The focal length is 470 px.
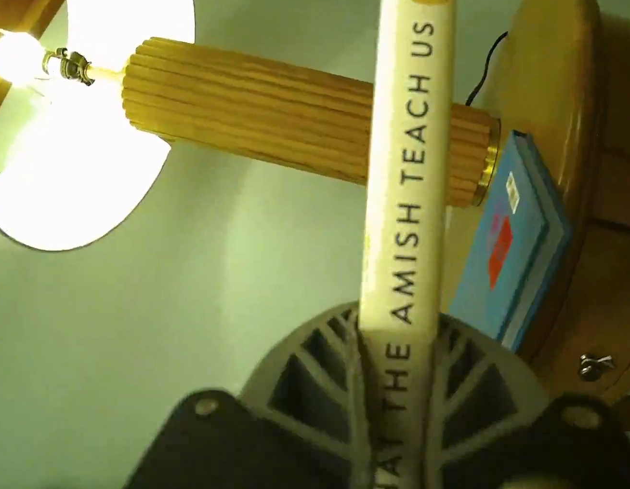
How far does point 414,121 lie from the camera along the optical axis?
0.107 m

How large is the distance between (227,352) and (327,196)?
12.88 inches

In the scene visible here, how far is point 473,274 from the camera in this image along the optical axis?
0.381m

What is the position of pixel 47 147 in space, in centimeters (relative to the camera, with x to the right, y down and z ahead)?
(-45.2, -15.6, 78.8)

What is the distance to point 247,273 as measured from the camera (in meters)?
0.865

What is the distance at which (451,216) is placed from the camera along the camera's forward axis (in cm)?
70.4

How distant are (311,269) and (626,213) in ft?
2.023

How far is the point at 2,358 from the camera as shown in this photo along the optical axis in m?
0.859

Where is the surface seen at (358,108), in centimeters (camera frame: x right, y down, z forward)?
(4.3, -14.5, 49.3)

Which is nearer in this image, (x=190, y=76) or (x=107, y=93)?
(x=190, y=76)

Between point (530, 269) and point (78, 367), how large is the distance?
32.33 inches

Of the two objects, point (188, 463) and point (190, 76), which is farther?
point (190, 76)

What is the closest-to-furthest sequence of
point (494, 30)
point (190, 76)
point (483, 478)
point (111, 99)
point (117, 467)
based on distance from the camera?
point (483, 478)
point (190, 76)
point (111, 99)
point (117, 467)
point (494, 30)

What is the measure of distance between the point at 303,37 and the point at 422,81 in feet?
3.218

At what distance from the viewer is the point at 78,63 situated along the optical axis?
1.885ft

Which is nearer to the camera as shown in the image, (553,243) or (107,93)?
(553,243)

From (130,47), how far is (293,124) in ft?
1.422

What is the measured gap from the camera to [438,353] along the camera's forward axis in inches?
4.26

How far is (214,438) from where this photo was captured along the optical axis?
0.077 m

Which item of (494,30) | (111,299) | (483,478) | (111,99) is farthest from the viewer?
(494,30)

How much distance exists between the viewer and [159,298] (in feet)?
2.839

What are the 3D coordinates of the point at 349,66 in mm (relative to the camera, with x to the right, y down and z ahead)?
(65, -379, 969)

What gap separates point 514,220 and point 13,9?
1.180 meters
